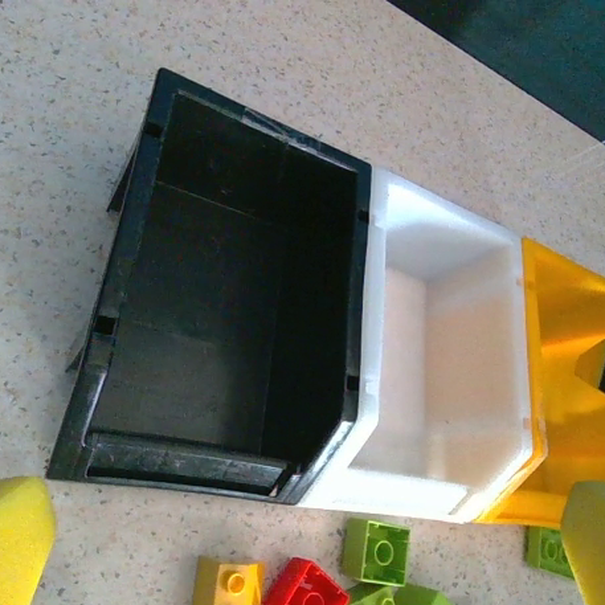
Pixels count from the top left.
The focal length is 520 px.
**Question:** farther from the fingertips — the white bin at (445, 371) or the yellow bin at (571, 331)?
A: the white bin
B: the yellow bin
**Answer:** B

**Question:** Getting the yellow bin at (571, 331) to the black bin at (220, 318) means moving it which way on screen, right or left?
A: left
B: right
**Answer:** A

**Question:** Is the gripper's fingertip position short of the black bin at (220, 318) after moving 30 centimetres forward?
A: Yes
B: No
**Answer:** B

